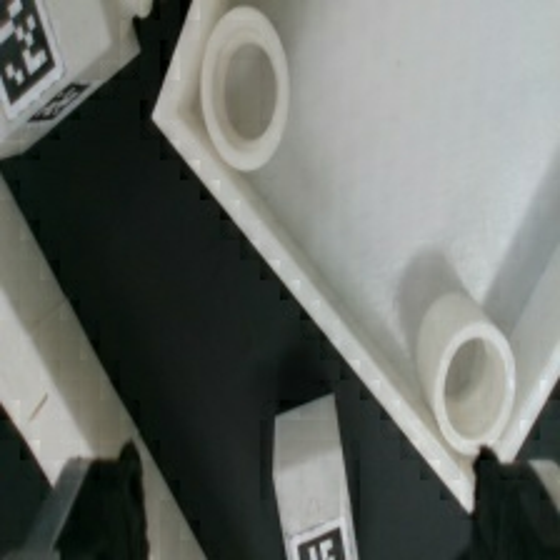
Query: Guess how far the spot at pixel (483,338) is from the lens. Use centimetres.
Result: I'd estimate 17cm.
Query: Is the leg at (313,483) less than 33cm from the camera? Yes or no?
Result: Yes
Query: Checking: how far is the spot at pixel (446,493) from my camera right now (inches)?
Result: 8in.
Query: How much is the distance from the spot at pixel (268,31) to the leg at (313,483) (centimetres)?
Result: ~10cm
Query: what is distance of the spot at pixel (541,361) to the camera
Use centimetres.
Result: It's 16cm away.
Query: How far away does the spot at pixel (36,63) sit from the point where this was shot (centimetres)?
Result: 14cm or so.
